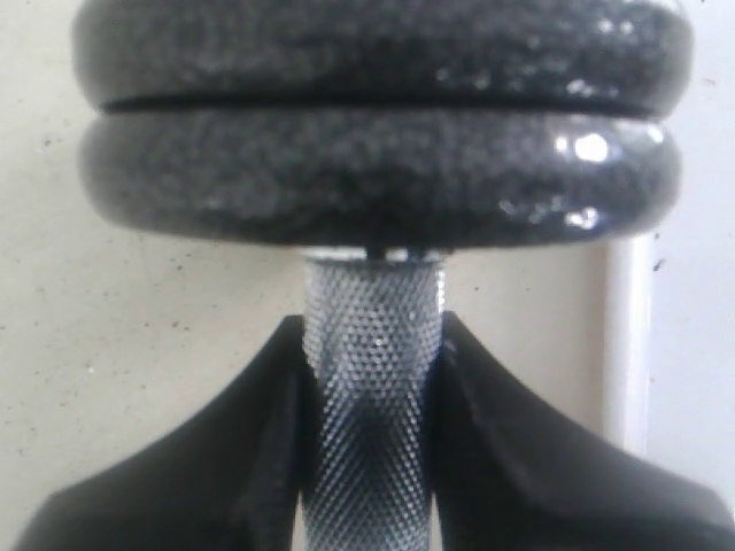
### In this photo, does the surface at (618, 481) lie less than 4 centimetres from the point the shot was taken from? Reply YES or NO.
NO

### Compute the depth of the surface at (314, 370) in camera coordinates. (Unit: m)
0.097

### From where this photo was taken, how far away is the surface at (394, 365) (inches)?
3.6

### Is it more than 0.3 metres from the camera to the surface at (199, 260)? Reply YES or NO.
NO

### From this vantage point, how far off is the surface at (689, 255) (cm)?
17.9

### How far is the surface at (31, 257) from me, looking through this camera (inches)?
5.7

